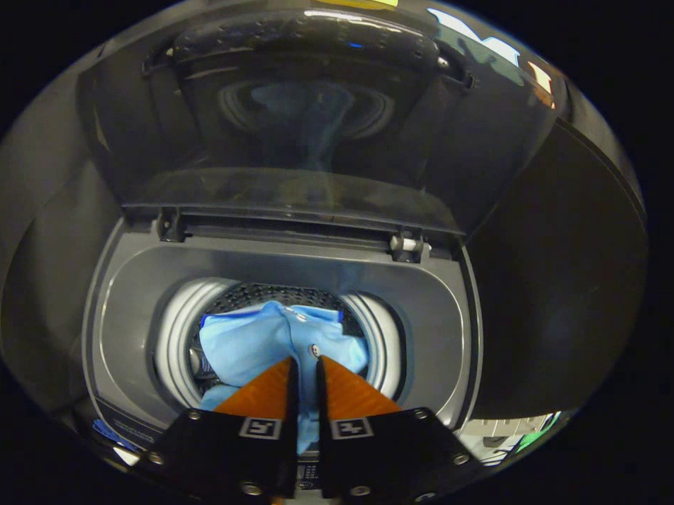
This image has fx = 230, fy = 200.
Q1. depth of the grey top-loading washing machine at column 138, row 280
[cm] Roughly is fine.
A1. 16 cm.

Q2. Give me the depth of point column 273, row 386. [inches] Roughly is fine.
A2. 4 in.

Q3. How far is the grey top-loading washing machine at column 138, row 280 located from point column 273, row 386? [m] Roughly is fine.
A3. 0.17 m.

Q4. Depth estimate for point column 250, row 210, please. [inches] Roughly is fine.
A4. 8 in.

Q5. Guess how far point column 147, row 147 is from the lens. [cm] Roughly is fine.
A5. 12 cm.

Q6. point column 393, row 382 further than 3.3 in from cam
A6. Yes.

